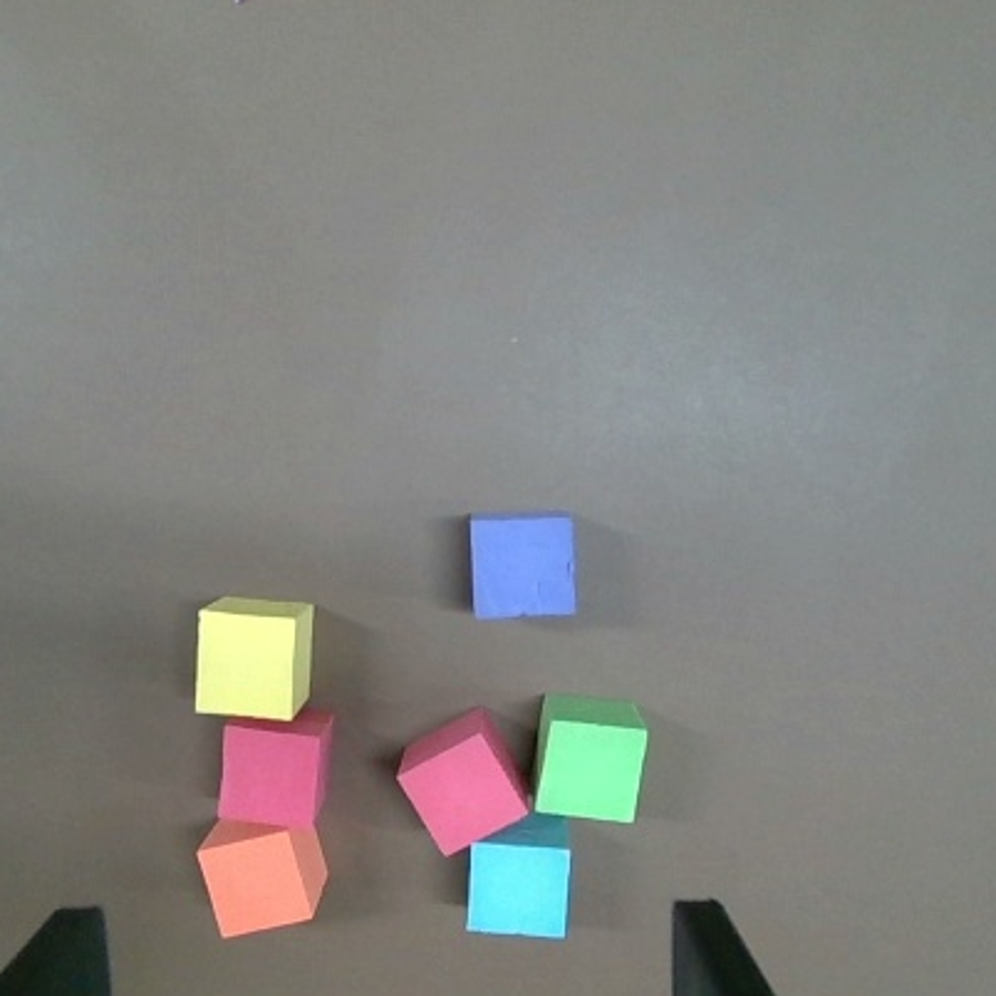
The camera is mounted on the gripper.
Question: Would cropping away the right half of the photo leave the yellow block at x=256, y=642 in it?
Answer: Yes.

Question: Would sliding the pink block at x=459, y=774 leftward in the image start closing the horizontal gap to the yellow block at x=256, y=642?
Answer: Yes.

